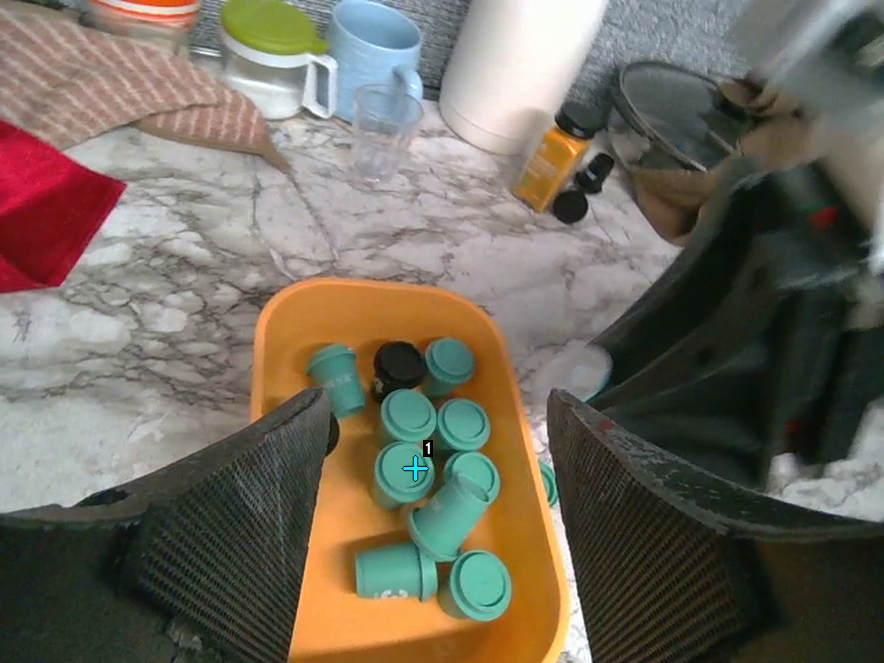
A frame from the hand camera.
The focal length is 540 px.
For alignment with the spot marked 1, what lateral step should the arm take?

9 mm to the left

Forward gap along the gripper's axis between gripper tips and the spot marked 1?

61 mm

